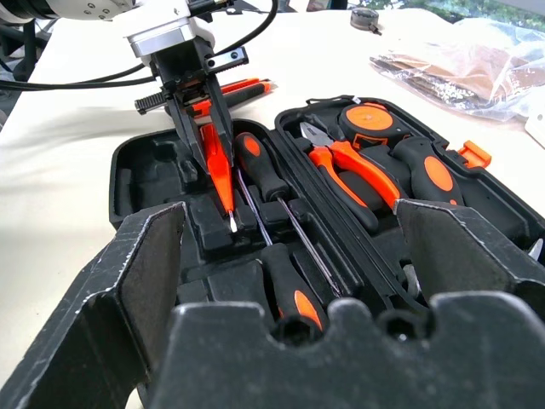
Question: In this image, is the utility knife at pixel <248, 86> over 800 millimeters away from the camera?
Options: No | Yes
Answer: No

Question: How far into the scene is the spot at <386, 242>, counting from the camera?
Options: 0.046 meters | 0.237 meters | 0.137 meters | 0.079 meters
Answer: 0.237 meters

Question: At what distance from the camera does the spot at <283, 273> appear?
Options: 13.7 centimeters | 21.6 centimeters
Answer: 21.6 centimeters

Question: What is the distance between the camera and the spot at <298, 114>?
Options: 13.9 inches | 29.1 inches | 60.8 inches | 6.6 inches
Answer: 13.9 inches

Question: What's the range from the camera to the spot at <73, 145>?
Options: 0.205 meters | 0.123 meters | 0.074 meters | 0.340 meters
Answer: 0.340 meters

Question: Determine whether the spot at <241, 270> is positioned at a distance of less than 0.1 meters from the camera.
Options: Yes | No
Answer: No

